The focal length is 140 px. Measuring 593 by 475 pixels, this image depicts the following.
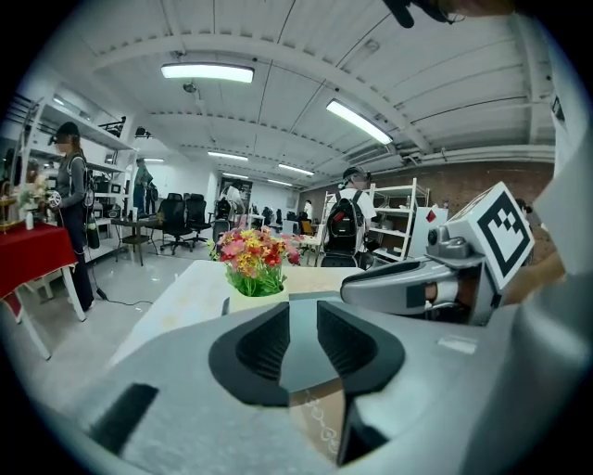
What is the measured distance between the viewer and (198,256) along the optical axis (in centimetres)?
234.4

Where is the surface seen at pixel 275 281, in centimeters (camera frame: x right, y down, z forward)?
(-4.6, 8.7, 25.7)

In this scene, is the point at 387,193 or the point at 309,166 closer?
the point at 387,193

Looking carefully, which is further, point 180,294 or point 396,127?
point 396,127

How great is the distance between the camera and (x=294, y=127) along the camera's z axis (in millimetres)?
2559

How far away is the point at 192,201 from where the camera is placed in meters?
2.864

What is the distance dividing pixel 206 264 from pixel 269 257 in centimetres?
39.0

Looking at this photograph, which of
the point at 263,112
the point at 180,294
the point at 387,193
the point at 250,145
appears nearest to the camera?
the point at 180,294

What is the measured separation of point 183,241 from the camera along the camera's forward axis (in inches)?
103.64

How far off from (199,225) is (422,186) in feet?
16.145

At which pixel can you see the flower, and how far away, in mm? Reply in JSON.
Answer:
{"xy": [252, 260], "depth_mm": 212}

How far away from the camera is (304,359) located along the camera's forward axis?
0.600 feet

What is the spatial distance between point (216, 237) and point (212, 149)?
12.286ft

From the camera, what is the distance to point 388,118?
1.474 meters

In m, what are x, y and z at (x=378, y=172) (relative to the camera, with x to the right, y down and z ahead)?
(2.113, -1.721, 3.286)

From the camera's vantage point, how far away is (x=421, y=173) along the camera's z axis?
2262 mm

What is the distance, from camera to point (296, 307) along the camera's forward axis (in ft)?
1.072

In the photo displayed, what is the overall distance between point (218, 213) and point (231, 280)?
99.07 inches
